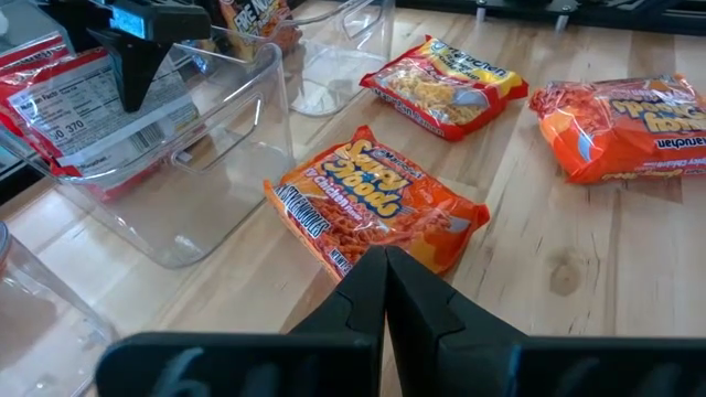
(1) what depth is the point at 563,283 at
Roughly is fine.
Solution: about 9in
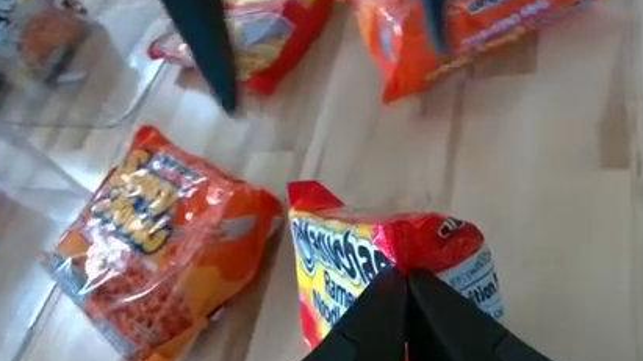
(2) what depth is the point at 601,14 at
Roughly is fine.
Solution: about 11in
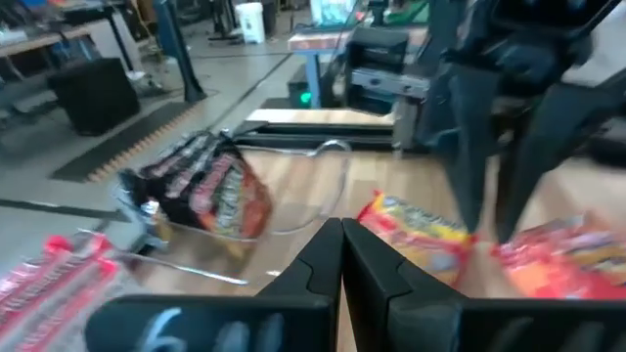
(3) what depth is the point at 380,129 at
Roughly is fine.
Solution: about 24in
